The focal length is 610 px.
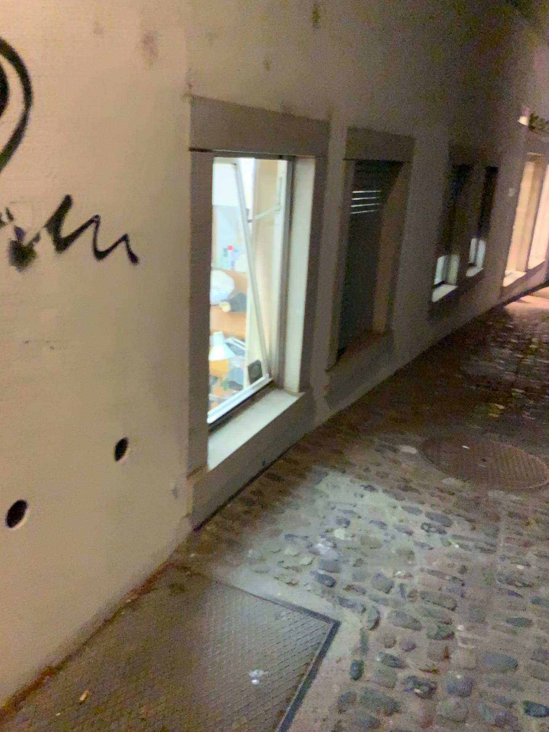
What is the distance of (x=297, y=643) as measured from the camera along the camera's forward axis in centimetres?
184

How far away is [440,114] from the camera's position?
468 centimetres

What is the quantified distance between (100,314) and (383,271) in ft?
9.96

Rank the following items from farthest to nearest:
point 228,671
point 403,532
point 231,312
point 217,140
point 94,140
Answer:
point 231,312
point 403,532
point 217,140
point 228,671
point 94,140

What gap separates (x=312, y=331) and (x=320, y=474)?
0.78 metres

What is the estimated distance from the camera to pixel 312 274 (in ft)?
10.5

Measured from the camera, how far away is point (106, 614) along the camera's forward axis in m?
1.88

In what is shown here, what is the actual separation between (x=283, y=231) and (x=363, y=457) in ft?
4.12

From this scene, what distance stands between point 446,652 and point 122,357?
1337 mm

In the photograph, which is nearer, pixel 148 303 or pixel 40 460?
pixel 40 460

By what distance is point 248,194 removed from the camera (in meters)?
2.94

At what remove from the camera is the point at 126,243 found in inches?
67.3

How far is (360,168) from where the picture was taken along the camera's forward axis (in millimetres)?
3730

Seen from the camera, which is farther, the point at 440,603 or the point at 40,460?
the point at 440,603

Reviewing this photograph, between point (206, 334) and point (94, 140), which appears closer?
point (94, 140)

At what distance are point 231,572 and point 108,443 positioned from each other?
27.6 inches

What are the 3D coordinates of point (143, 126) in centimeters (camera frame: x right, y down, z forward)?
(-36, -64, 169)

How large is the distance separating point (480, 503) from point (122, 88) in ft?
7.68

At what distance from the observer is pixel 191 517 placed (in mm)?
2369

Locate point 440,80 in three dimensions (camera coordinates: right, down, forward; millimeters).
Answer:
(1250, -2080, 4570)

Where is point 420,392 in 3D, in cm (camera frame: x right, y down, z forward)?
(106, 24, 442)

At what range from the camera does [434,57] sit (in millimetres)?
4348

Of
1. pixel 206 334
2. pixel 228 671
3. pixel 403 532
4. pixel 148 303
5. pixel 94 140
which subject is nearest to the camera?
pixel 94 140
